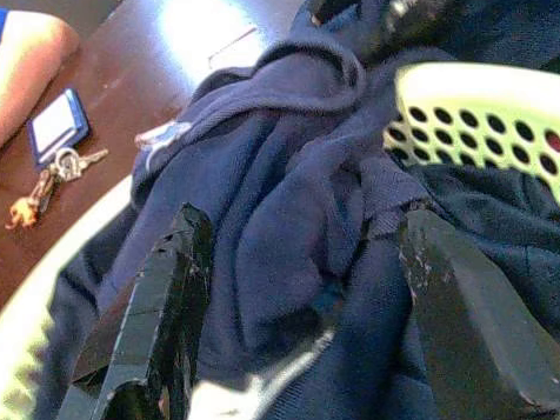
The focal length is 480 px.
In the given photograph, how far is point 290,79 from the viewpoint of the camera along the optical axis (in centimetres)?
20.2

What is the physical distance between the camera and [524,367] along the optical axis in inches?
2.52

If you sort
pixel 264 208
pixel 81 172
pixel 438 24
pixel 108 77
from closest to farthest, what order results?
pixel 264 208
pixel 438 24
pixel 81 172
pixel 108 77

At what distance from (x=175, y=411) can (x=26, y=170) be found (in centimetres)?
46.3

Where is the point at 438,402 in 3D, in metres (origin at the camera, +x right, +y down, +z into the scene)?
(0.026, 0.032, 0.084)

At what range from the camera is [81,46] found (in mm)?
536

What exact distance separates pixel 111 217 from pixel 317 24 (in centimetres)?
13.8

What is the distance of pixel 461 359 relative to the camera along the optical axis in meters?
0.075

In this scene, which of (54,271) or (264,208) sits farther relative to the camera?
(54,271)

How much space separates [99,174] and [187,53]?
13.6cm

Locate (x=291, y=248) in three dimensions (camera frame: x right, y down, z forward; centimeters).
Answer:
(0.3, 1.3, 16.9)

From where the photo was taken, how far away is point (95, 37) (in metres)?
0.530

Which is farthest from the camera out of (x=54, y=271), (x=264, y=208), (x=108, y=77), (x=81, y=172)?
(x=108, y=77)

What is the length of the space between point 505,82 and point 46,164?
400 mm

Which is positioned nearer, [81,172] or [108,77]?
[81,172]

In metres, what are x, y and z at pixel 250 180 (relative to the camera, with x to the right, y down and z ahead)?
(-0.012, -0.011, 0.184)

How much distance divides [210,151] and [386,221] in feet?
0.246

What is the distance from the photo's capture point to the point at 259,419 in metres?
0.176

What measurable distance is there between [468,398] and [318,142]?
0.423ft

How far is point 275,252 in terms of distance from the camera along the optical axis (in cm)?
16.8

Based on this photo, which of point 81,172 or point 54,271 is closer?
point 54,271

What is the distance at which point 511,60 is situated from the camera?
0.668 feet

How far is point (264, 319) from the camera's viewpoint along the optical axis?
0.545 feet
